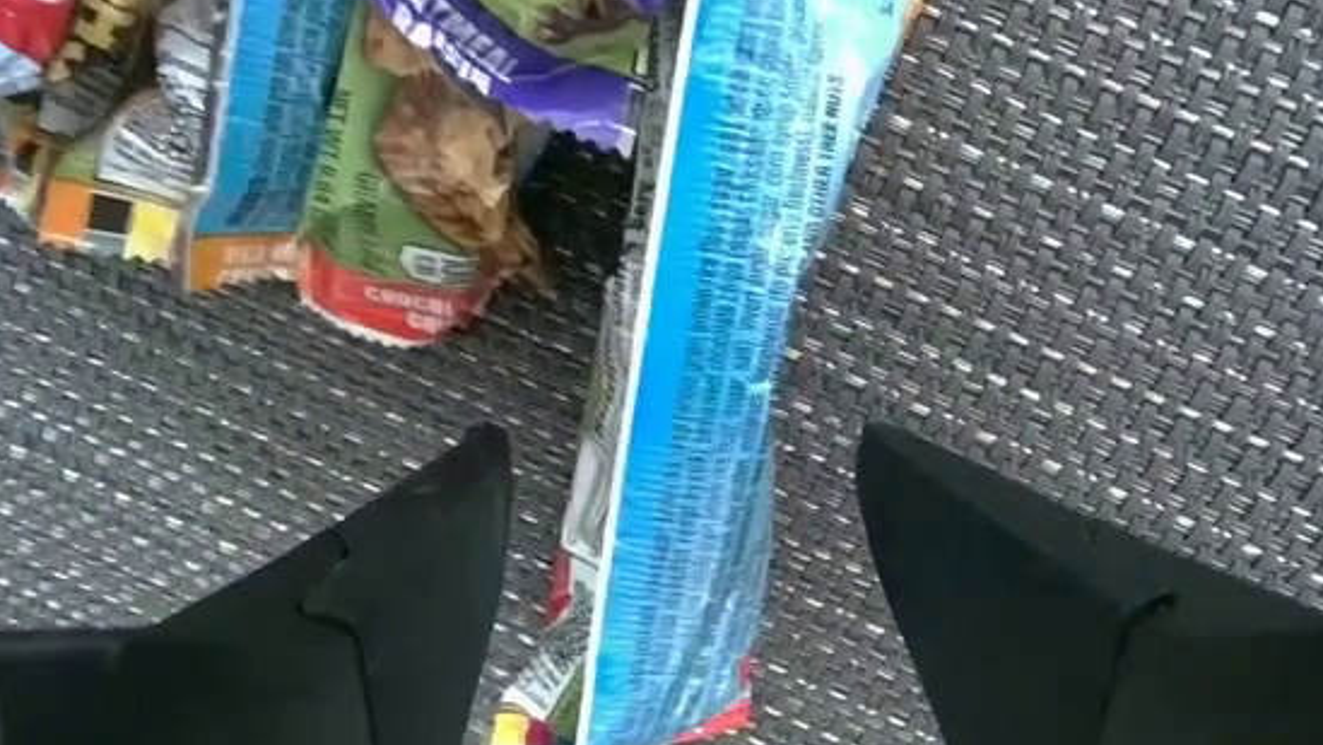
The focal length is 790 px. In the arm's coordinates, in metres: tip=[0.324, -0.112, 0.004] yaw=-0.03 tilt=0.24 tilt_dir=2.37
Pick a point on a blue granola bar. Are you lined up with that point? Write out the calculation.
Blue granola bar: at (707, 389)
Spot straight below the gripper: (704, 467)
Error right in the image ≈ 0.001 m
Error up in the image ≈ 0.017 m
Image right, in the arm's axes = (cos(yaw), sin(yaw)) = (cos(-0.03), sin(-0.03)) = (1.000, -0.030)
Image up, in the arm's axes = (-sin(yaw), cos(yaw)) = (0.030, 1.000)
Move = error right × image right + error up × image up = 0.001 × (1.000, -0.030) + 0.017 × (0.030, 1.000) = (0.002, 0.017) m
New position = tip + move = (0.324, -0.112) + (0.002, 0.017) = (0.326, -0.095) m
Length of the move = √(0.002² + 0.017²) = 0.017 m
Lined up (within 0.02 m)? 0.017 < 0.02, so yes
